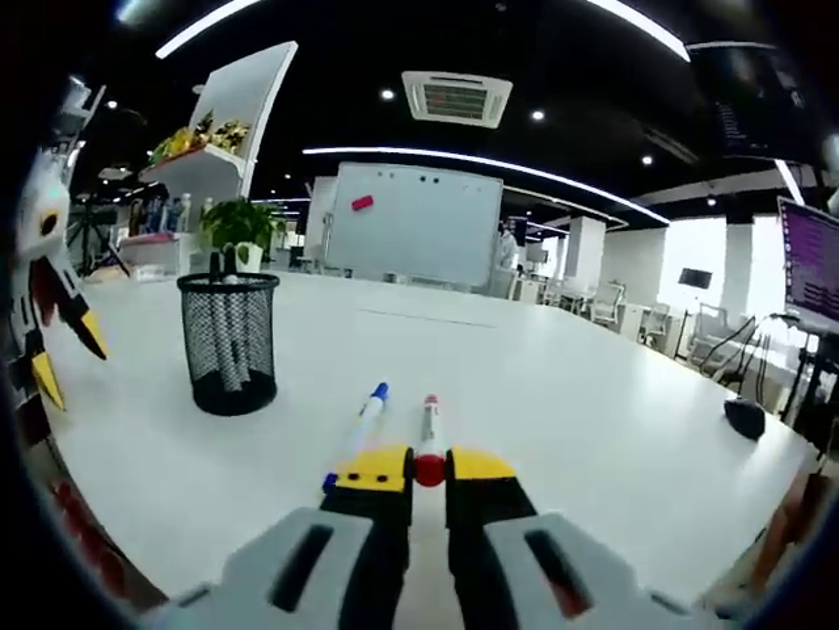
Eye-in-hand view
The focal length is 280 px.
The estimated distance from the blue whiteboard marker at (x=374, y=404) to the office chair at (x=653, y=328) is 483.4 centimeters.
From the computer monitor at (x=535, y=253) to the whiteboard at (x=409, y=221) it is 523.1 centimeters.
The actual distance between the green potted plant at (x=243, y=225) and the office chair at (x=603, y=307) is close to 394.9 centimeters.
